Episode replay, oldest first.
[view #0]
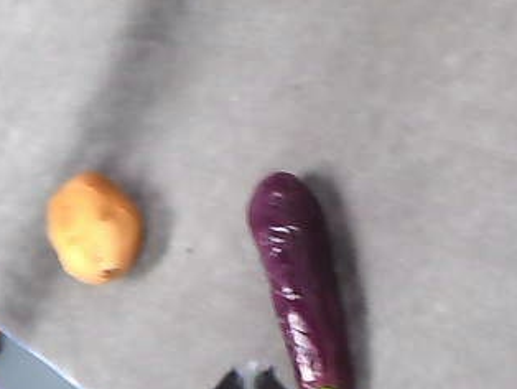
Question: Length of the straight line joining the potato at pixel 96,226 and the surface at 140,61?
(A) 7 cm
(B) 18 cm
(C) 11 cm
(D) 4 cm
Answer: (B)

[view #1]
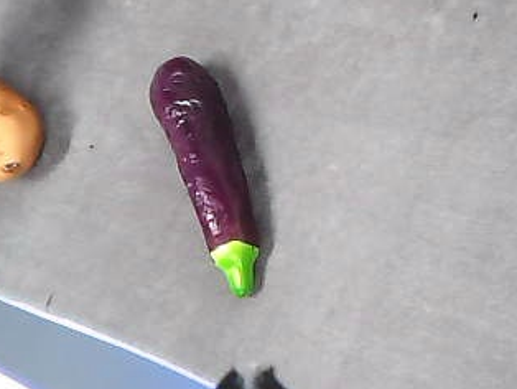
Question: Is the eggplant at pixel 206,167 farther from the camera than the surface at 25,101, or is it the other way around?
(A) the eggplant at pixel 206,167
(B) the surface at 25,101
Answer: (B)

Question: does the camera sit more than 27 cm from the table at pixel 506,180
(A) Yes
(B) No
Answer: (A)

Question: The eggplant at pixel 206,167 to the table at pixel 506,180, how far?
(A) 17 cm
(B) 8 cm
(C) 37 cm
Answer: (A)

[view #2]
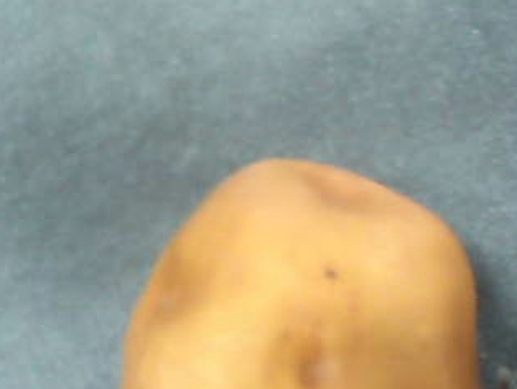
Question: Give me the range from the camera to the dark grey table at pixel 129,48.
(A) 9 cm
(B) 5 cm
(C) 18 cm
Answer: (C)

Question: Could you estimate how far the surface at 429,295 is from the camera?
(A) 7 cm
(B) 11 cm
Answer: (B)

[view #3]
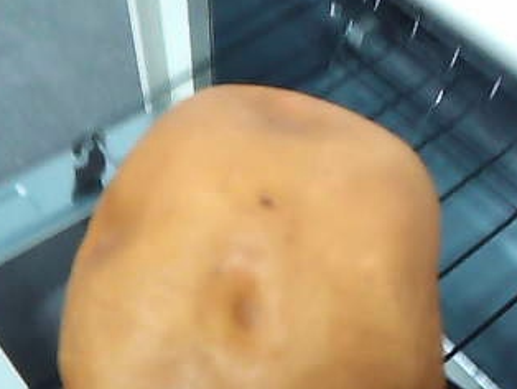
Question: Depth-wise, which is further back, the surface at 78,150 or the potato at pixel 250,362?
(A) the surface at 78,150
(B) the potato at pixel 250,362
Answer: (A)

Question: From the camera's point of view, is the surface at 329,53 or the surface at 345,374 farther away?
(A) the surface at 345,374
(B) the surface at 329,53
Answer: (B)

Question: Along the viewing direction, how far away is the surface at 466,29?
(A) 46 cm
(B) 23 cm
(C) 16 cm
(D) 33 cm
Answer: (C)

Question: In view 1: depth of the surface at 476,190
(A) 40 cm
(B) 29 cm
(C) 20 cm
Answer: (A)

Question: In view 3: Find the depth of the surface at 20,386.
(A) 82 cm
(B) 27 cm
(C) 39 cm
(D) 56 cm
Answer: (B)

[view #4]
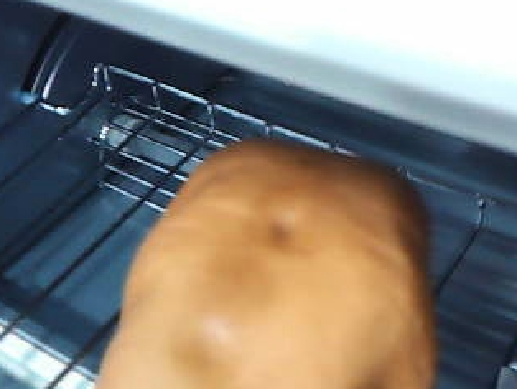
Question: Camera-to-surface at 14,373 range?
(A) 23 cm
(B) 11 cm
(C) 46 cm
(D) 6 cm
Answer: (A)

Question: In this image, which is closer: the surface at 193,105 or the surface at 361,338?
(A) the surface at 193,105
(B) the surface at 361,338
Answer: (B)

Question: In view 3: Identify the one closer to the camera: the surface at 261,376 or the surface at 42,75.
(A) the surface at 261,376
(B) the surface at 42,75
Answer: (A)

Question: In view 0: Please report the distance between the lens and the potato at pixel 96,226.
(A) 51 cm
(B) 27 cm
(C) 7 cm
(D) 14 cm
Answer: (A)

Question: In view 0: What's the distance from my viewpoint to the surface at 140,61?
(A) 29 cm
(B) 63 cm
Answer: (B)

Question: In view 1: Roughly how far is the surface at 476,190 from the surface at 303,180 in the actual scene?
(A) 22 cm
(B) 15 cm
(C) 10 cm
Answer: (C)

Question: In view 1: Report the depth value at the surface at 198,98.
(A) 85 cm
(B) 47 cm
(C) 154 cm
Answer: (B)

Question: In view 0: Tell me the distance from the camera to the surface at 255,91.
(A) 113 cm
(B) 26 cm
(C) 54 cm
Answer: (C)

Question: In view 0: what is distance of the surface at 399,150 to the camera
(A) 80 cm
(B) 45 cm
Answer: (B)

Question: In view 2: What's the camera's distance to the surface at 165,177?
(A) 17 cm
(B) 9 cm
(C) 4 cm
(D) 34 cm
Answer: (A)

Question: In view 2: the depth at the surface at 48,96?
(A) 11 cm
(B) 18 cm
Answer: (B)

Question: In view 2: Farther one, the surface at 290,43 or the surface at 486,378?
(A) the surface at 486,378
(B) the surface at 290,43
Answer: (B)

